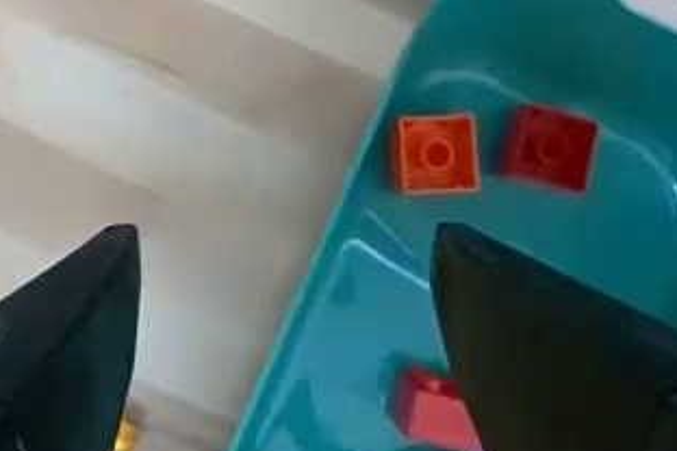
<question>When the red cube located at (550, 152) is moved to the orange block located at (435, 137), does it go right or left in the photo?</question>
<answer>left</answer>
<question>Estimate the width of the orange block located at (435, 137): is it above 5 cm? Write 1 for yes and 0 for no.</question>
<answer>0</answer>
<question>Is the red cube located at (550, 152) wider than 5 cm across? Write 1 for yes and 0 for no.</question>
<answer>0</answer>
